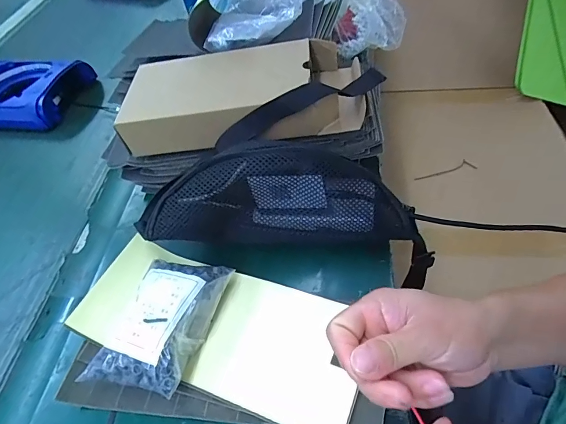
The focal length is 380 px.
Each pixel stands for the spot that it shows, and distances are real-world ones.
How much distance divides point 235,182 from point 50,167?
392 mm

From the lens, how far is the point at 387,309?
25.5cm

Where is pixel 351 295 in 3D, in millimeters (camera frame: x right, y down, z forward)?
(73, 87, 401)

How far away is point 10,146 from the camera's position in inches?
27.98

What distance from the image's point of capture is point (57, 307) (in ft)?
1.486

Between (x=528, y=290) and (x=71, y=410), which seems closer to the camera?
(x=528, y=290)

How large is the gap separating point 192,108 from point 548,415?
0.549 m

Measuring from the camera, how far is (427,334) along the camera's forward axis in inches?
9.34

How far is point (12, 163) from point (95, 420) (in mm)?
486

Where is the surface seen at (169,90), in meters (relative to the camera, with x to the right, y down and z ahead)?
(-0.153, -0.165, 0.528)

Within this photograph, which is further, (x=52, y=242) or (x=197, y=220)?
(x=52, y=242)

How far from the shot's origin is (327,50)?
49.5cm

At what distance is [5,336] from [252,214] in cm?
30.8

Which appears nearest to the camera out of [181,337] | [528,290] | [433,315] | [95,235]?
[433,315]

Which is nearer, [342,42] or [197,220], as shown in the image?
[197,220]

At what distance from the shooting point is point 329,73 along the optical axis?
1.709 feet

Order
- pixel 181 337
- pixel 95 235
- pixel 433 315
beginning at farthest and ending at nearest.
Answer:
pixel 95 235
pixel 181 337
pixel 433 315

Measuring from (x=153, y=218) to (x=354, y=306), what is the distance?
23.4cm

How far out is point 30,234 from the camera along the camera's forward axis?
542 millimetres

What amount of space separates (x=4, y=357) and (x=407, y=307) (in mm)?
426

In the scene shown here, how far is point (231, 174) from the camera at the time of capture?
39.5 cm

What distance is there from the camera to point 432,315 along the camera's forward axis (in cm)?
24.5

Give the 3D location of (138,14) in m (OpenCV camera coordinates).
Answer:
(-0.378, -0.523, 1.034)
